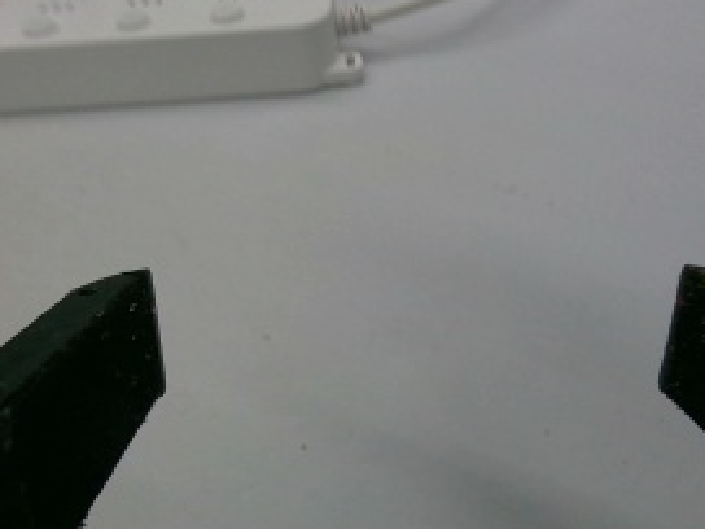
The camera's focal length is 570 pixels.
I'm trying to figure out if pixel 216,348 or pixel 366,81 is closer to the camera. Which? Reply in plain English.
That would be pixel 216,348.
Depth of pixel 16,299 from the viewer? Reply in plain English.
About 18.2 centimeters from the camera.
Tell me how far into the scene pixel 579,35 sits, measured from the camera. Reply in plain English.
The camera is 28.6 centimeters from pixel 579,35.
